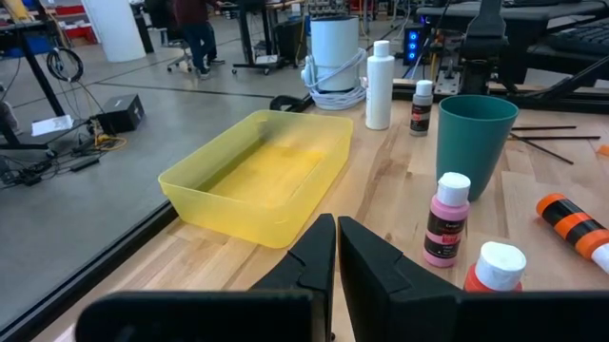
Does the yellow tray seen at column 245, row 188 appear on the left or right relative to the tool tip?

left

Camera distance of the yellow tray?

approx. 468mm

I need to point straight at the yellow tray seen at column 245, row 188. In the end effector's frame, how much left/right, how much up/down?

104mm left, 125mm down

